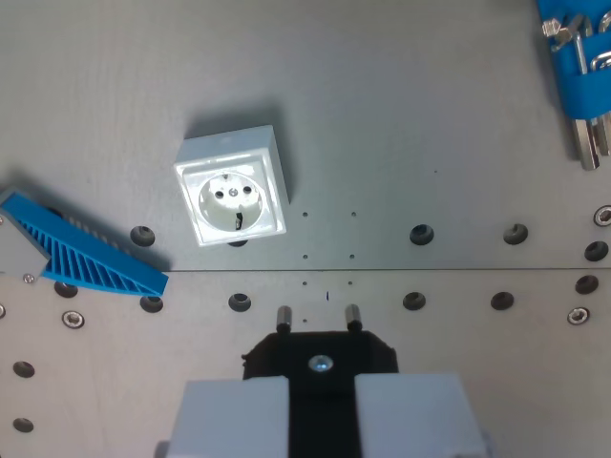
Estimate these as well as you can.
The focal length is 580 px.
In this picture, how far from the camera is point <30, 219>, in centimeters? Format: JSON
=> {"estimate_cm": 40.1}
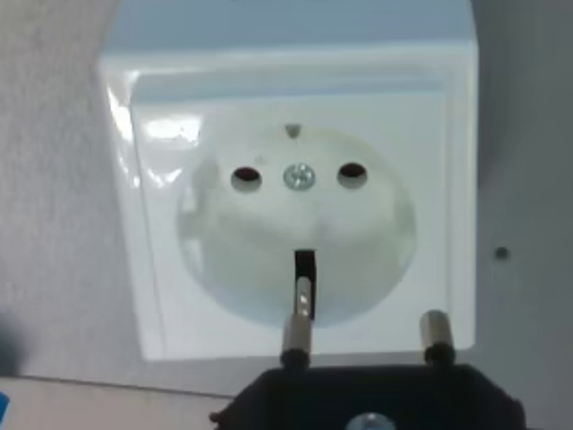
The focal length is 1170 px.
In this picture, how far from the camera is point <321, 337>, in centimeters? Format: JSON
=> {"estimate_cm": 20.9}
